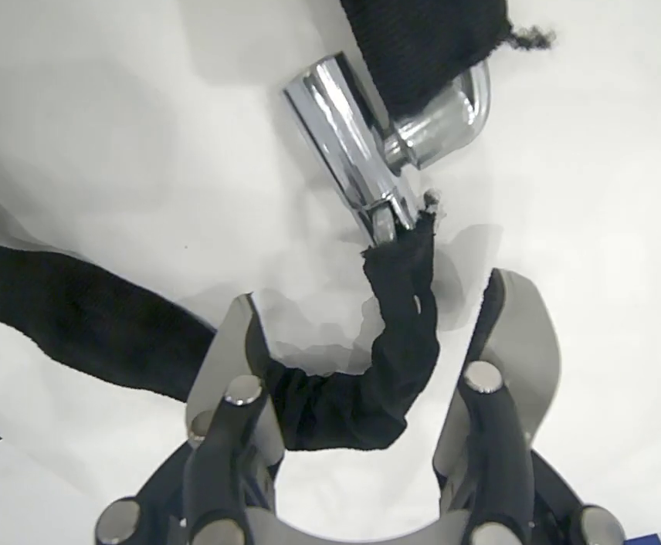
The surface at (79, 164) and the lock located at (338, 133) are 3.2 inches apart.
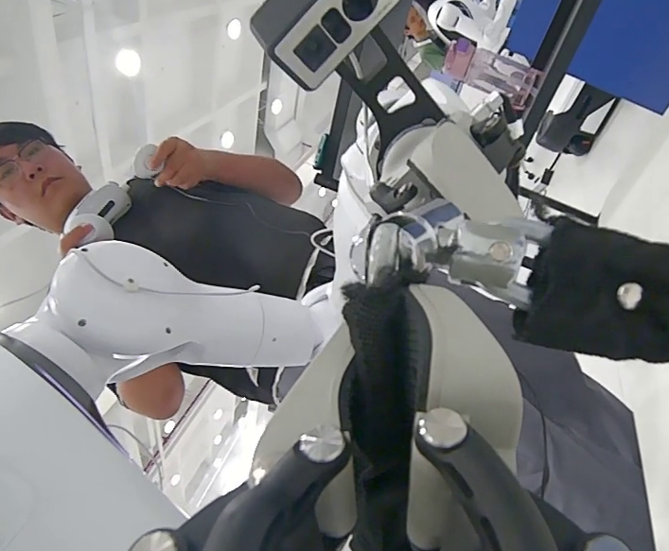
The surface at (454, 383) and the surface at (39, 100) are 183.3 inches apart.
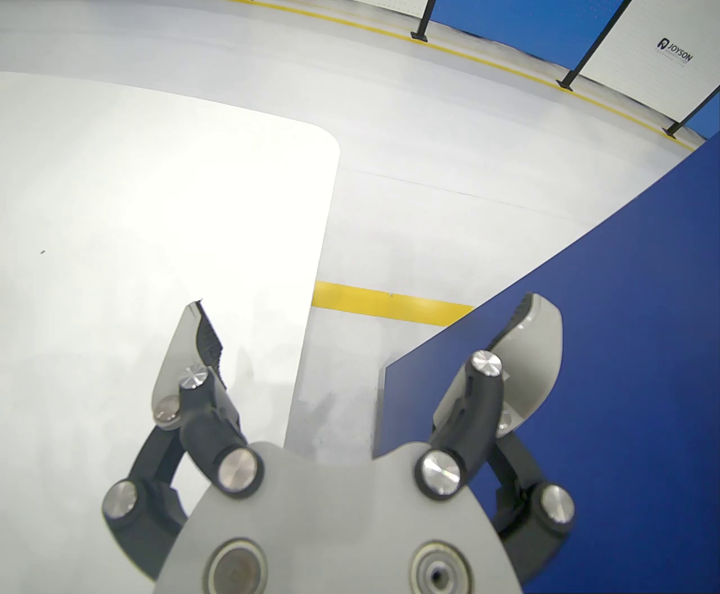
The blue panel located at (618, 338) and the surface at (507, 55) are 116.1 inches apart.
